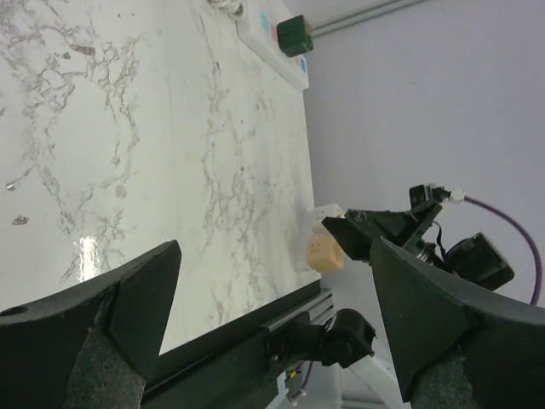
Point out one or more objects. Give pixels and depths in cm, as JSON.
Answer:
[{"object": "small beige-and-white cube", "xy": [324, 249], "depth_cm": 66.5}]

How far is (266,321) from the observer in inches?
22.38

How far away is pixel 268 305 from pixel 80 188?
1.266 ft

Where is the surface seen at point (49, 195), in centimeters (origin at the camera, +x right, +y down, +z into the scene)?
(-18.0, -0.8, 26.2)

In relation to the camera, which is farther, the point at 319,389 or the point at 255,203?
the point at 319,389

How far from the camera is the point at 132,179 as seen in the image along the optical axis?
339mm

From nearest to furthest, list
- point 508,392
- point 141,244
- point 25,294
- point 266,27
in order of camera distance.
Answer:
point 508,392 < point 25,294 < point 141,244 < point 266,27

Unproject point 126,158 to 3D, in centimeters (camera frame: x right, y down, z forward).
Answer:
(-15.2, -4.8, 33.5)

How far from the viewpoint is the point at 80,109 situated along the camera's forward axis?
295 mm

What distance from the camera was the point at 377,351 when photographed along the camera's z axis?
0.557 m

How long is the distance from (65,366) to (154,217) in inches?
11.95

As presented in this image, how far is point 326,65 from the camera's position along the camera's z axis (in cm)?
94.0

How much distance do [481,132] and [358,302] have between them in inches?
20.17

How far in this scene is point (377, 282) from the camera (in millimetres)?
139

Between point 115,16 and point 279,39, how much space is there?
41.6cm

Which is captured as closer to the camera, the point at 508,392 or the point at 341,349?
the point at 508,392

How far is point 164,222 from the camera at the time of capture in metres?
0.374

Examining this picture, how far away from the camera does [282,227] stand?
0.663 m
